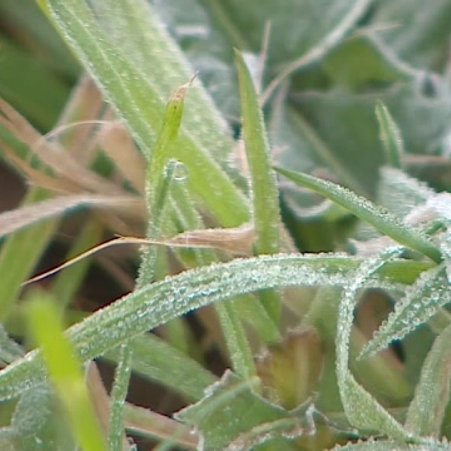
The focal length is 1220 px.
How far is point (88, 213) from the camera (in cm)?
20.1
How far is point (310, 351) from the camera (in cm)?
17.9
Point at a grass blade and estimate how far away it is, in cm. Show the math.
Pixel: (261, 181)
Edge pixels: (240, 53), (278, 320)
Size in pixels = sqrt((278 - 240)^2 + (320 - 53)^2) = 270 px
True size ≈ 3.8 cm
Depth = focal length * true size / size in pixels = 1220 * 3.8 / 270 = 17.2 cm
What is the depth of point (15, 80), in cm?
21.9
